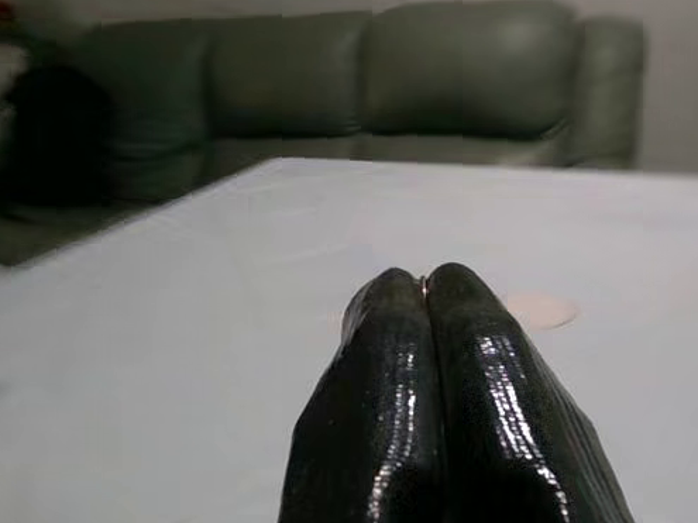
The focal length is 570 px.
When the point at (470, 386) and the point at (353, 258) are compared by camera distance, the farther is the point at (353, 258).
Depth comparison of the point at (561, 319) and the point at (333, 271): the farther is the point at (333, 271).
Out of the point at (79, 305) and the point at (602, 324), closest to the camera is the point at (602, 324).
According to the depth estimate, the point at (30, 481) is twenty-four centimetres from the camera.
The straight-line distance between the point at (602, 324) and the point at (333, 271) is nineteen centimetres.
